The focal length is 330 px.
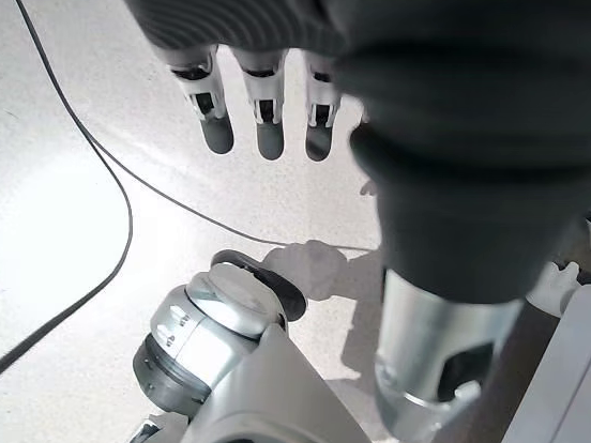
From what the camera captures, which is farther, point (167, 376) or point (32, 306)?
point (32, 306)

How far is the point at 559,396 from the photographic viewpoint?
0.522 m

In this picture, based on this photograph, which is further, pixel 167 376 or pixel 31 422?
pixel 31 422

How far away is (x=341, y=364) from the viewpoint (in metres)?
0.633

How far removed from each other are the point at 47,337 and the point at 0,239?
185 millimetres

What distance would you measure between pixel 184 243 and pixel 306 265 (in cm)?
23.3

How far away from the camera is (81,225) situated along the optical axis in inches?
22.55

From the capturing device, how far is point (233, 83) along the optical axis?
65.0cm

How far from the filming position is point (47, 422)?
1.780 feet

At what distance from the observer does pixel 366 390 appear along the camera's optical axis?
633 mm

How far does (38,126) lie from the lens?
0.579 meters

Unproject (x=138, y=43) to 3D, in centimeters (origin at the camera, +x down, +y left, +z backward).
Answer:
(-31.4, 27.8, -60.9)

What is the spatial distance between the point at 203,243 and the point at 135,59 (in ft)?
1.138

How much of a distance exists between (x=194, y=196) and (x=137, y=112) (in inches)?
6.85

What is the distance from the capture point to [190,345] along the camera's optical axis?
22.9 cm

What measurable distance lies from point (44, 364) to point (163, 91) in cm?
52.0

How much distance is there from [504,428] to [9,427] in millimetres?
924

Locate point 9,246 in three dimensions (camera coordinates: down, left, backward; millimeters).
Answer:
(44, 487, -558)

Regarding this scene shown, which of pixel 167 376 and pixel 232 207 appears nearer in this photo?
pixel 167 376

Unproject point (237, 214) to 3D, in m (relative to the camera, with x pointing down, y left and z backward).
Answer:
(-0.013, 0.110, -0.622)

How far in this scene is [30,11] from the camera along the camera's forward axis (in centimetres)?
59.2
